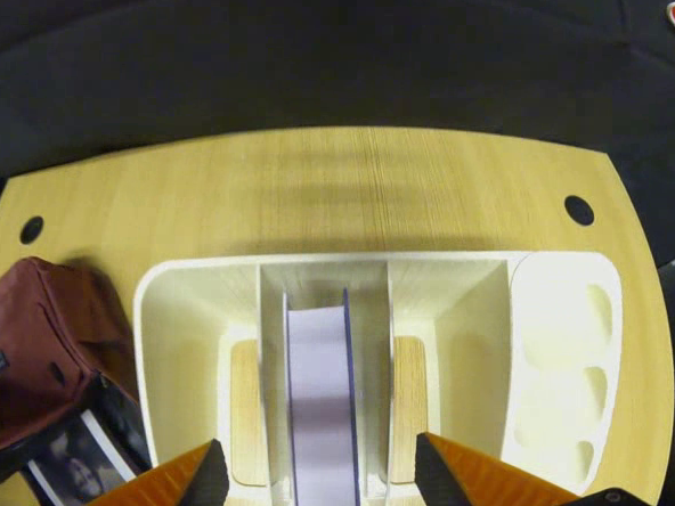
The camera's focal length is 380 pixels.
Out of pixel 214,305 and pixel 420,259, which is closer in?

pixel 420,259

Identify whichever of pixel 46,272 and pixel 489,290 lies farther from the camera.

pixel 46,272

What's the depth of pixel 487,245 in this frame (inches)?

roughly 16.5 in

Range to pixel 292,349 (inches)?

roughly 5.8 in

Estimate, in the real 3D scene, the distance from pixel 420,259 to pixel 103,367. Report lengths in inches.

roughly 11.8 in

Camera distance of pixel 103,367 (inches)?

roughly 11.0 in

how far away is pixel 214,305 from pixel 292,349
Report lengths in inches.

roughly 6.7 in

